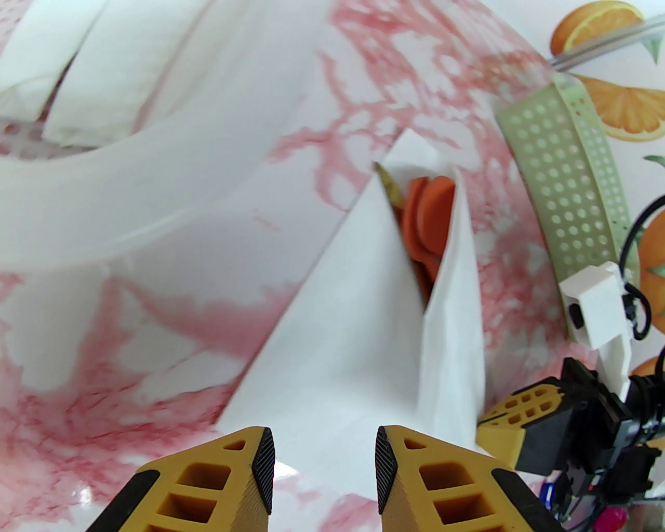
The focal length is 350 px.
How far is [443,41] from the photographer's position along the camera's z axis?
272mm

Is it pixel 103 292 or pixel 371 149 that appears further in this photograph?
pixel 371 149

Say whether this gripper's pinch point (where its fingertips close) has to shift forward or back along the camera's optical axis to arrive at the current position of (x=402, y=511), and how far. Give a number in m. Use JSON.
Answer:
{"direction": "back", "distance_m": 0.031}

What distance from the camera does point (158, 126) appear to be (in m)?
0.136

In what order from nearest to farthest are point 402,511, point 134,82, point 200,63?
point 402,511 → point 134,82 → point 200,63

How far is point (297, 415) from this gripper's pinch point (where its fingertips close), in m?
0.065

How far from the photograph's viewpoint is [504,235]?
26.2cm

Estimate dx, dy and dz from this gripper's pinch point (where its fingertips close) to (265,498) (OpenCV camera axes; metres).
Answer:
(-0.011, 0.017, -0.013)

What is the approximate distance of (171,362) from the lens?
0.128 meters

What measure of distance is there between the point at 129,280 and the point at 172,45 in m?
0.120

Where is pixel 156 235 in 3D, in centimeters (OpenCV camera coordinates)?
(-6.9, -1.3, 13.2)

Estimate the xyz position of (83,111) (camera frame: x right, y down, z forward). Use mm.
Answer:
(-107, -69, 115)

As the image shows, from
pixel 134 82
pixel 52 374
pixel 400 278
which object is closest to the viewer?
pixel 52 374

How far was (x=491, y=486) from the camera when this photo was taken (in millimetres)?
55

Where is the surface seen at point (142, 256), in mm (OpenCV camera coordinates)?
(-73, -4, 128)

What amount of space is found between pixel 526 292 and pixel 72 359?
0.323 meters

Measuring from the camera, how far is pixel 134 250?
0.126m

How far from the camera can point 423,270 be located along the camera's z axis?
20.4cm

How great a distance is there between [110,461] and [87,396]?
3.0 cm

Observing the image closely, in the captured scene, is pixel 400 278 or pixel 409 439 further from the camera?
pixel 400 278

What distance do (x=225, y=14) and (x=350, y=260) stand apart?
0.165 m

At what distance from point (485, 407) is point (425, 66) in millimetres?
273

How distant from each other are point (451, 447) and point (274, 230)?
118mm

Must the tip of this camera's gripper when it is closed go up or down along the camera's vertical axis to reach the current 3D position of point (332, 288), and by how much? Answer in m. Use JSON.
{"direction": "up", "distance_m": 0.036}

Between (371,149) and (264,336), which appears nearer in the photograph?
(264,336)

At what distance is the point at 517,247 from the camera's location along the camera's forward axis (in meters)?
0.272

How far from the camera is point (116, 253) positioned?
0.122 meters
